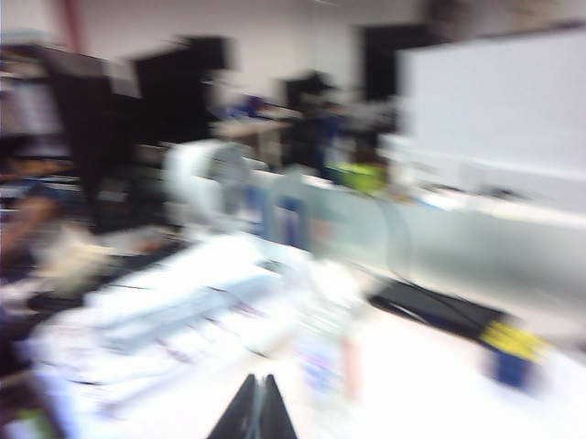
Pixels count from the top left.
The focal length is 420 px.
distance from camera to the point at (207,178):
105.0 centimeters
the point at (305,276) depth estimate:
81.8 centimeters
real distance the point at (54,337) to the point at (305,276):
47.8 centimeters
range the point at (207,178) to the point at (373,33):
329.2 centimeters
